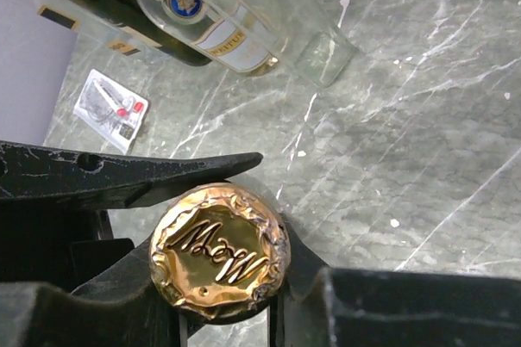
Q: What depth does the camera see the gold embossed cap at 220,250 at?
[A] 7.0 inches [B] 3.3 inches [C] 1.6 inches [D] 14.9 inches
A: [B] 3.3 inches
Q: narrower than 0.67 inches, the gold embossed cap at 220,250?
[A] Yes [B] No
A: [B] No
